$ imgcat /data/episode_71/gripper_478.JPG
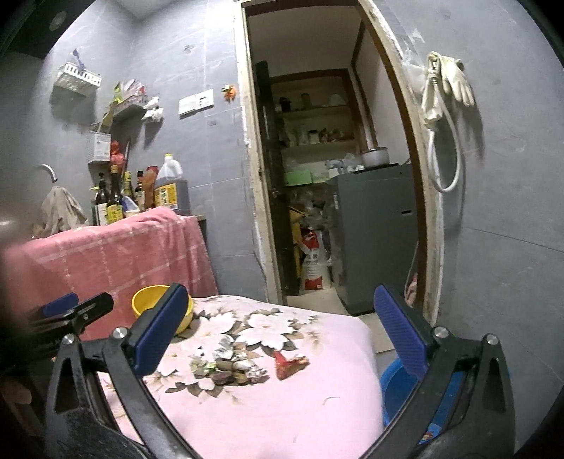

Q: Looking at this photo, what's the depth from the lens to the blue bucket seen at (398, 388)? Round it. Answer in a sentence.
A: I'd say 31 cm.
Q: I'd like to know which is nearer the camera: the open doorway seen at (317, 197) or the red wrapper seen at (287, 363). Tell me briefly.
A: Going with the red wrapper.
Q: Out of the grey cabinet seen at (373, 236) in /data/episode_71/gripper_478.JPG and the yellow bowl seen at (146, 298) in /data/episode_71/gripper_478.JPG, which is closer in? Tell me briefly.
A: Looks like the yellow bowl.
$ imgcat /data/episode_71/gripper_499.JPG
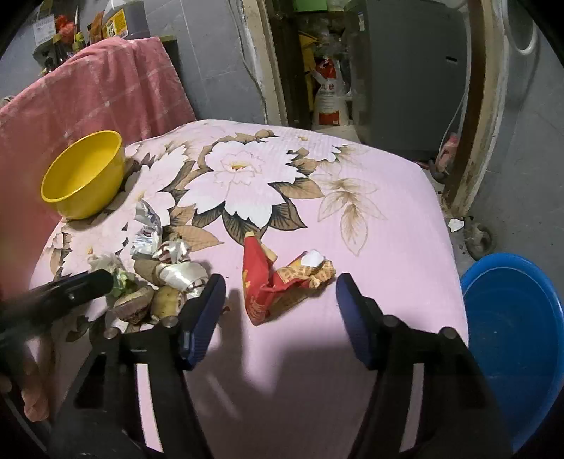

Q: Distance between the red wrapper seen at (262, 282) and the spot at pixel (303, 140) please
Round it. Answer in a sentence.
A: It's about 16 cm.
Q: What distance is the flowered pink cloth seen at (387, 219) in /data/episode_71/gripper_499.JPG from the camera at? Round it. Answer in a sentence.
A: The depth is 15 cm.
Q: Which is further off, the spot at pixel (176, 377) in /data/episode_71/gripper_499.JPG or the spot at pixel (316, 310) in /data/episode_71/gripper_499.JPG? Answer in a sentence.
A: The spot at pixel (316, 310) in /data/episode_71/gripper_499.JPG is farther.
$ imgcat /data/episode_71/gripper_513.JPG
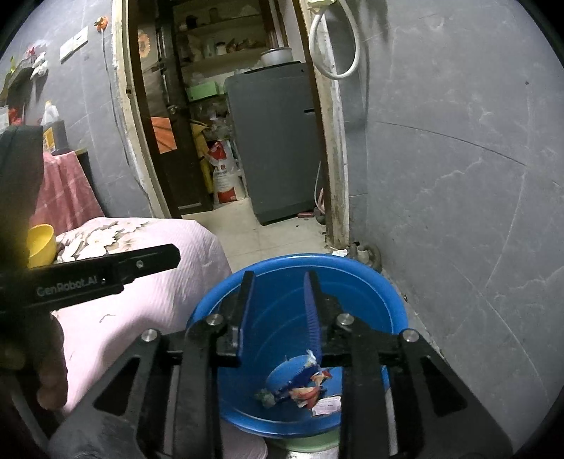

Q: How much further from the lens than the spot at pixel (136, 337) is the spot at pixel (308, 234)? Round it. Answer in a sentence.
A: My estimate is 97 cm.
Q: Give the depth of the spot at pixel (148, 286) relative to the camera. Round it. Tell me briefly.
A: 23 cm or so.
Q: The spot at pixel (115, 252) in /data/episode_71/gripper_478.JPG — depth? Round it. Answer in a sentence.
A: It's roughly 37 cm from the lens.
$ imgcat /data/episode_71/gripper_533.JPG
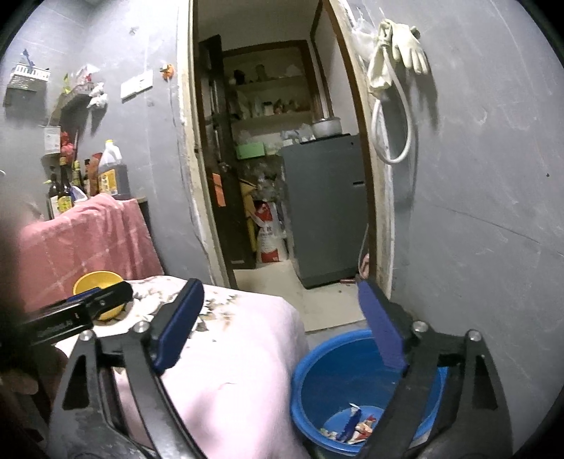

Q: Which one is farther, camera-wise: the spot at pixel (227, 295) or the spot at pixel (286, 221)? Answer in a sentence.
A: The more distant is the spot at pixel (286, 221).
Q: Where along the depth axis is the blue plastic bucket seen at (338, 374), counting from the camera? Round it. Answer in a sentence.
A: The camera is 38 cm from the blue plastic bucket seen at (338, 374).
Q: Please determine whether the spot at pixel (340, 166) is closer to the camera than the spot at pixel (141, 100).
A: No
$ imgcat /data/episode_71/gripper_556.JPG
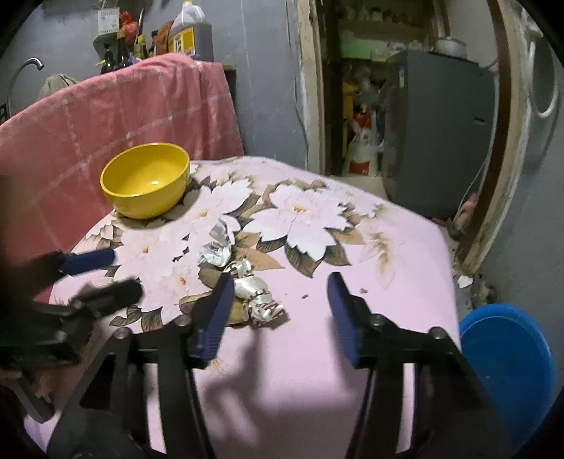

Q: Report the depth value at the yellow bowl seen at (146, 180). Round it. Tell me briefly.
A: Estimated at 31 cm.
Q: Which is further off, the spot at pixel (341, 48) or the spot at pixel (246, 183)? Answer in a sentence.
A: The more distant is the spot at pixel (341, 48).
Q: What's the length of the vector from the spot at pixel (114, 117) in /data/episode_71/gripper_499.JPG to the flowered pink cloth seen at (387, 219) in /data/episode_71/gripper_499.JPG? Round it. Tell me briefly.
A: About 46 cm apart.
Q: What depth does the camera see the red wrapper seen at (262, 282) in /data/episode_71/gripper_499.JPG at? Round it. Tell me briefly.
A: Approximately 11 cm.
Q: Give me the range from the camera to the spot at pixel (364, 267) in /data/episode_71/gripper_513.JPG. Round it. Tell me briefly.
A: Roughly 30 cm from the viewpoint.
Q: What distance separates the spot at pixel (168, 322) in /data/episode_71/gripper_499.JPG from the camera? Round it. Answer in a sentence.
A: Its depth is about 7 cm.
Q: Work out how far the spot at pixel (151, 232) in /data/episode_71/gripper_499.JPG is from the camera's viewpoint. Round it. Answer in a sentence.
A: It's about 15 cm away.
